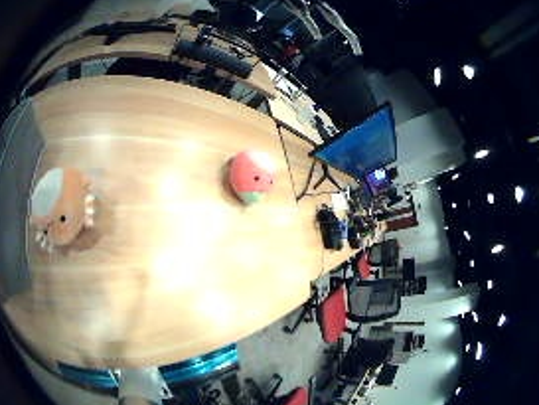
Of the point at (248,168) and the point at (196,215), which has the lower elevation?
It's the point at (196,215).
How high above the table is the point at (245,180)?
Its height is 0.070m.
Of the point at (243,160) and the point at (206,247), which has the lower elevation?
The point at (206,247) is lower.
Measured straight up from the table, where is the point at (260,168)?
Its height is 0.095m.
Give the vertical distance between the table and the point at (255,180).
It's 0.079m up.
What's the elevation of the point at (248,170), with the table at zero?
Its height is 0.082m.
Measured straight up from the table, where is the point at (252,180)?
It's 0.080m up.
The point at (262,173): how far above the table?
Its height is 0.093m.
